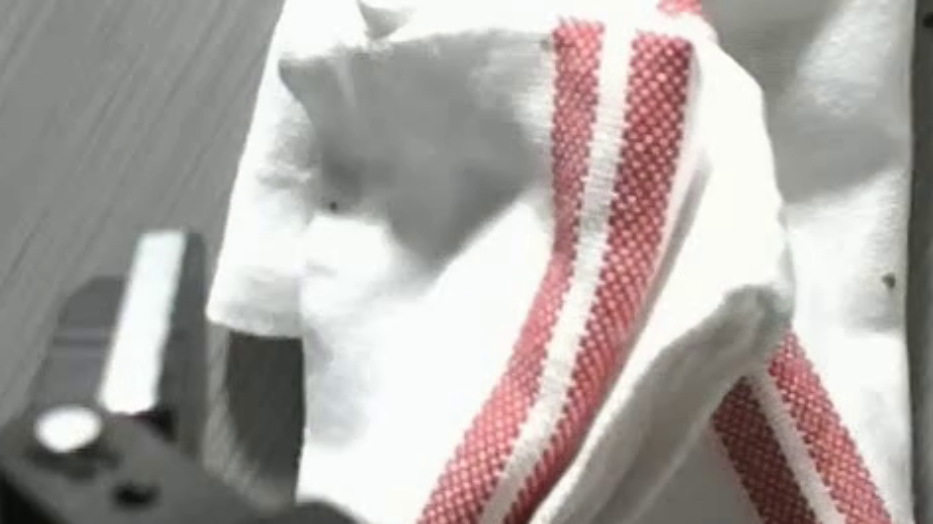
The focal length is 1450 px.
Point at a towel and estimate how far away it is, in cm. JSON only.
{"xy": [546, 347], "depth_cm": 25.0}
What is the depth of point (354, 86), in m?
0.297
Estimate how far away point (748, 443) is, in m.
0.298
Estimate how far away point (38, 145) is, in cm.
31.3
